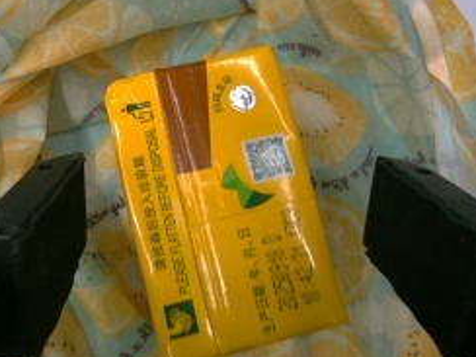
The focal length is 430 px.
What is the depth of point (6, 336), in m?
0.066
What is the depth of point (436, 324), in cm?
7.6
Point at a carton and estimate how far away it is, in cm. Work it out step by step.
Position in the image: (225, 207)
Edges: (183, 64), (257, 345)
Size in the image = sqrt((257 - 183)^2 + (345 - 64)^2) = 291 px
Actual size ≈ 6.2 cm
Distance from the camera = focal length * actual size / size in the image = 430 * 6.2 / 291 = 9.2 cm
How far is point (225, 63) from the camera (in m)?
0.096
